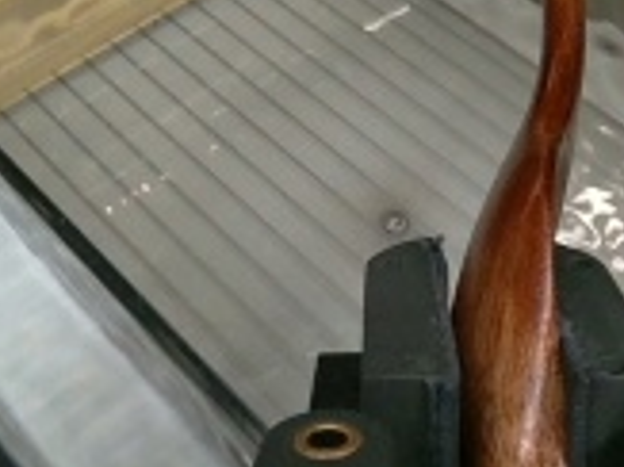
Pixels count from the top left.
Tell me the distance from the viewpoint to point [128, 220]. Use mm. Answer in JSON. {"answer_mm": 237}
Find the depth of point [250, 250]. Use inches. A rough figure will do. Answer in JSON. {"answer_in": 9}
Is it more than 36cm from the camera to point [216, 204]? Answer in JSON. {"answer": false}
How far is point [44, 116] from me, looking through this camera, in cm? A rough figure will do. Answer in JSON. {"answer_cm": 26}
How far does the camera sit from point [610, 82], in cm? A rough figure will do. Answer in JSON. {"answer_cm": 24}
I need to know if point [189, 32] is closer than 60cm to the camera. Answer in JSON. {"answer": true}
